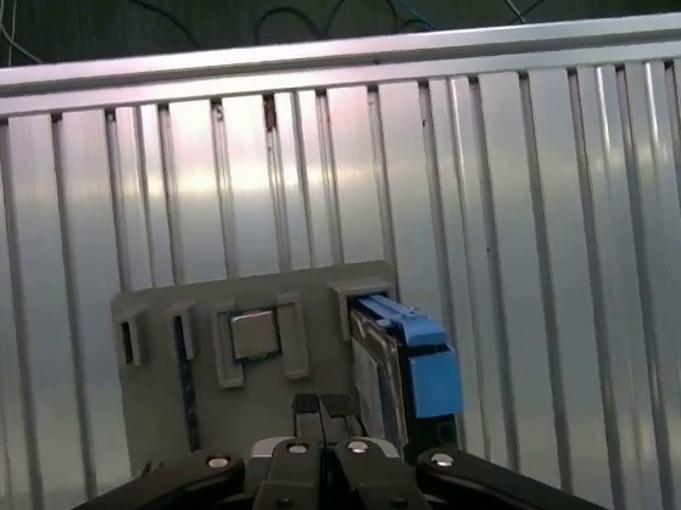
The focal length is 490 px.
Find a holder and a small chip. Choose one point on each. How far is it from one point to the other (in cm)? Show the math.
Holder: at (156, 381), depth ≈ 35.0 cm
Small chip: at (256, 335), depth ≈ 34.5 cm
Offset in the image plane ≈ 8.1 cm
Depth offset = 35.0 − 34.5 = 0.5 cm
Distance = √(offset in the image plane² + depth offset²) = √(8.1² + 0.5²) = 8.1 cm
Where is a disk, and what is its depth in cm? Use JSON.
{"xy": [402, 374], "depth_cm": 21.0}
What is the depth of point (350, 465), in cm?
10.7
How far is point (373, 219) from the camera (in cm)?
36.7
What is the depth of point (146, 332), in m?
0.348
